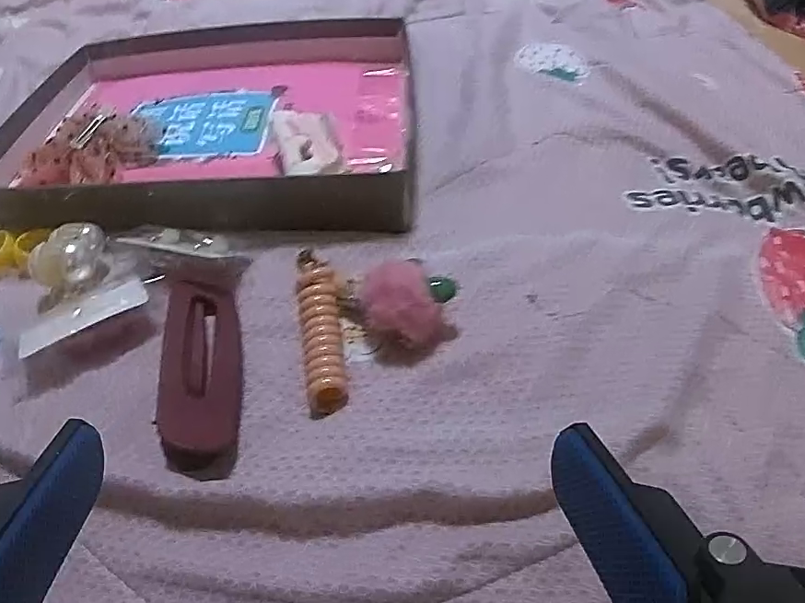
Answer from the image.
**Does the pink pompom @ 396,301 measure under 6.7 cm across? Yes or no?**
Yes

**Moving the shallow brown box @ 320,202 toward the orange spiral clip @ 324,364: up or down, as seen in the picture?**
down

**From what you can see on screen, is the shallow brown box @ 320,202 up or down from the pink pompom @ 396,301?**
up

